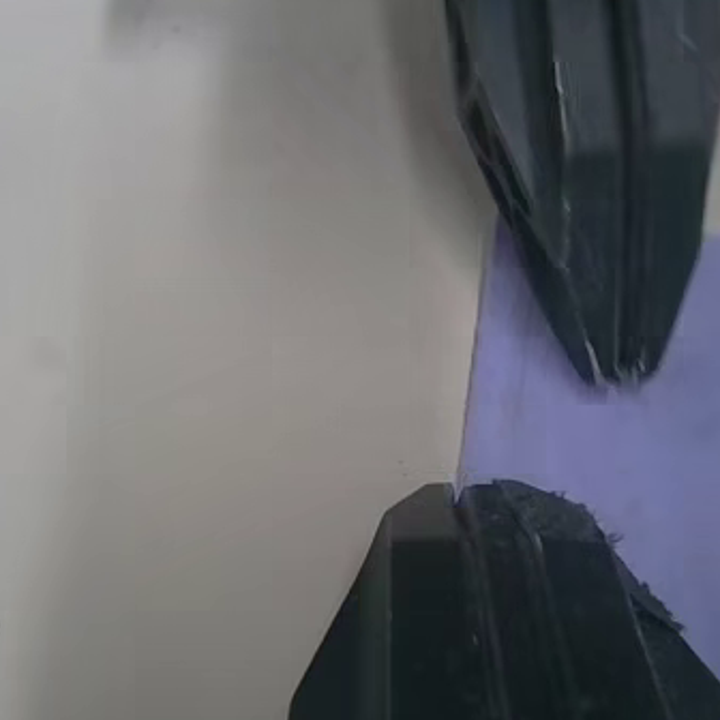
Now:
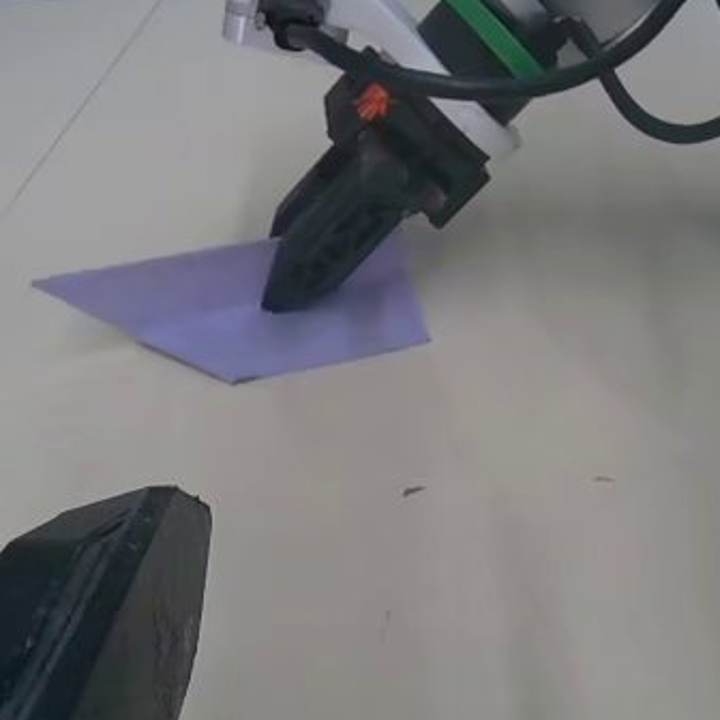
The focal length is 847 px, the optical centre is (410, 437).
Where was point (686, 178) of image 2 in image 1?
out of view
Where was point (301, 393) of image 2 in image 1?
out of view
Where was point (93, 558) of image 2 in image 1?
on the gripper
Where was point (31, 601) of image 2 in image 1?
on the gripper
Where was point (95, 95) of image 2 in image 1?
out of view
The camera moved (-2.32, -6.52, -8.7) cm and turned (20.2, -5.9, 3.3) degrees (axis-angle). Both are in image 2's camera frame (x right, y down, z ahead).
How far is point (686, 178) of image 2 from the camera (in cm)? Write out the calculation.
Match in image 1: out of view, so can't triangulate
Depth by eye ~ 37.9 cm
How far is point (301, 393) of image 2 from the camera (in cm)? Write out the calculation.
Match in image 1: out of view, so can't triangulate
Depth by eye ~ 30.4 cm
